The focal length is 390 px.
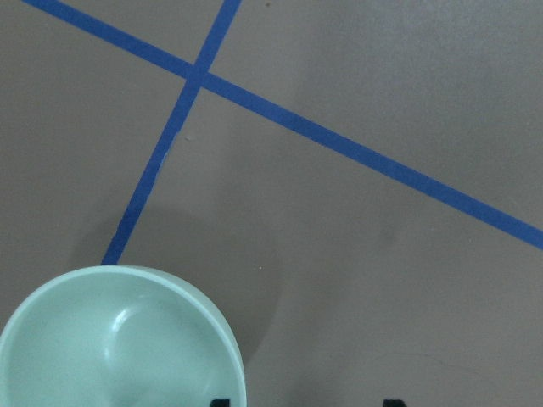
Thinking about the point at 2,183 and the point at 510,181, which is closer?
the point at 510,181

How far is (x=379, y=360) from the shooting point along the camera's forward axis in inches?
9.19

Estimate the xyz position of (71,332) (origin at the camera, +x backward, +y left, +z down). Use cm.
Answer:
(-21.9, 11.2, 7.3)

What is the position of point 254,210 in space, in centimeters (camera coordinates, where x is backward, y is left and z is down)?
(-23.5, 1.0, 0.5)

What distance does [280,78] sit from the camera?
22.9cm

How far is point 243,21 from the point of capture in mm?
230

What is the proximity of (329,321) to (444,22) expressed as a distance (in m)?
0.184

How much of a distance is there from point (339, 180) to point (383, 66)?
0.227 ft

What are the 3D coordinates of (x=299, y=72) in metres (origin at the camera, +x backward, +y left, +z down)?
(-0.228, -0.016, -0.076)

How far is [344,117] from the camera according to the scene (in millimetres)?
227

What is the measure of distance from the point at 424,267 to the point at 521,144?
87 millimetres

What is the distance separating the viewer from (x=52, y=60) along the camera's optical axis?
9.52 inches

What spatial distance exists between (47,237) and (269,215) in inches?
5.62

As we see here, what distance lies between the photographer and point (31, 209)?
248 mm

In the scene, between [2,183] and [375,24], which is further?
[2,183]

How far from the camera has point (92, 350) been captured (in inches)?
9.03

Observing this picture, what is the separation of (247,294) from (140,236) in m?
0.075

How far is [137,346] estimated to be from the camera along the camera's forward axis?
237 millimetres

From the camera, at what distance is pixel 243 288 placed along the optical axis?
238 millimetres

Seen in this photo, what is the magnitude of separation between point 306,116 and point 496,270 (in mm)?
140
